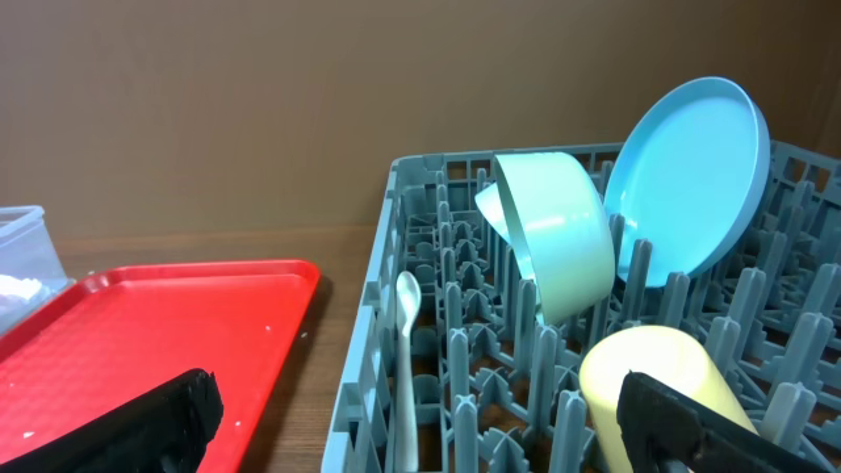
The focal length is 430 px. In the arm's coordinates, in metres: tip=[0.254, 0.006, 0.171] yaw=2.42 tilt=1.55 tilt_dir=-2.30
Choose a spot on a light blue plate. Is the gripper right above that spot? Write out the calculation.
Light blue plate: at (690, 171)
Where the gripper would land: below the image
Offset right in the image ≈ 0.240 m
Offset up in the image ≈ 0.294 m
Image right, in the arm's axes = (cos(yaw), sin(yaw)) = (cos(2.42), sin(2.42)) = (-0.751, 0.661)
Image up, in the arm's axes = (-sin(yaw), cos(yaw)) = (-0.661, -0.751)
Move = offset right × image right + offset up × image up = 0.240 × (-0.751, 0.661) + 0.294 × (-0.661, -0.751) = (-0.375, -0.062) m
Target = tip + move = (0.254, 0.006) + (-0.375, -0.062) = (-0.121, -0.056) m
Distance to move = √((-0.375)² + (-0.062)²) = 0.380 m
Lined up (within 0.02 m)? 0.380 ≥ 0.02, so no
